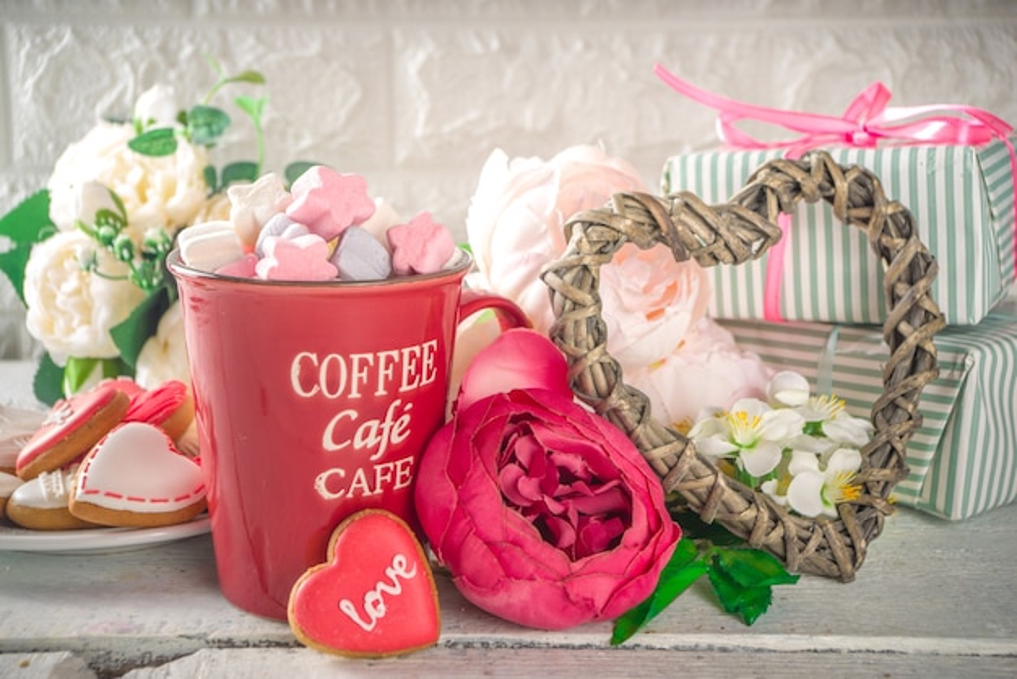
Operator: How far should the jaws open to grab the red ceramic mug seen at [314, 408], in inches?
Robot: About 3 inches.
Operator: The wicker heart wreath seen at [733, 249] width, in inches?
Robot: 5 inches
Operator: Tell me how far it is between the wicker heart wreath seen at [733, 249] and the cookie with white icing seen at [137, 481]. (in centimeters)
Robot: approx 21 centimeters
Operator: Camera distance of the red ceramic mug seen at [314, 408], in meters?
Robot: Estimated at 0.45 meters.
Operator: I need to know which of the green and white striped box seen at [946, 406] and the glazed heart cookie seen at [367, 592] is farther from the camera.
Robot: The green and white striped box is the more distant one.
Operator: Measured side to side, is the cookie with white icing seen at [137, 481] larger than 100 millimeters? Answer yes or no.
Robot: no
